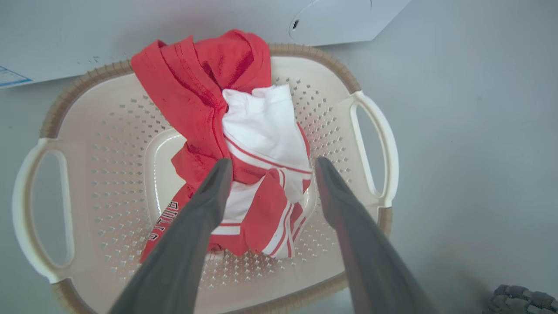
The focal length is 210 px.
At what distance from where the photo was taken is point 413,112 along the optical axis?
404mm

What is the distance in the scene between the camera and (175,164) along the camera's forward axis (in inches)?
11.64

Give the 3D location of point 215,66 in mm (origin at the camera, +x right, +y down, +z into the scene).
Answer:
(-60, -84, 211)

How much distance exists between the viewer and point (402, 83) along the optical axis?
16.16 inches

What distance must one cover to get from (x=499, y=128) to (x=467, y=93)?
0.325 feet

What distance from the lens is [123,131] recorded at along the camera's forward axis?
264 mm

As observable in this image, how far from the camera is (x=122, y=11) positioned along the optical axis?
0.22 metres

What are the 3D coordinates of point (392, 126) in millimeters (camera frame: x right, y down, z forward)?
(212, -46, 393)

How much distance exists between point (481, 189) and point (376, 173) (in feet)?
0.74

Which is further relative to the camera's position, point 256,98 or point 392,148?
point 256,98

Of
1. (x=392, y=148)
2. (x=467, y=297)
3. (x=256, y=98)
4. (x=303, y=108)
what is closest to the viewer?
(x=392, y=148)

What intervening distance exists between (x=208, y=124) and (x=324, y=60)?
0.477 feet

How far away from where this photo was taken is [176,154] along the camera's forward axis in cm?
30.5

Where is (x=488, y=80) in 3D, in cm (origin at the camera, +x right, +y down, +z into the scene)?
(45.5, -15.2, 44.0)

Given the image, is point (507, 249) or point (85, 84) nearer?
point (85, 84)

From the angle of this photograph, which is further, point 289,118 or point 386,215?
point 289,118

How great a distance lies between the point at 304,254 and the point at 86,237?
224 mm

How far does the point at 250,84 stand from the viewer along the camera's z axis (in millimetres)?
227

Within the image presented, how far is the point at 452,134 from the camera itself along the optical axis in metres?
0.41

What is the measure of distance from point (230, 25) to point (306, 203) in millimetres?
267

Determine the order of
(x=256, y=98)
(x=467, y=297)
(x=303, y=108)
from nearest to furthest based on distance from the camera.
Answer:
(x=256, y=98) → (x=303, y=108) → (x=467, y=297)

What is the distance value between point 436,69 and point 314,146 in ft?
1.09

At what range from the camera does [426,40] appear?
0.44 meters
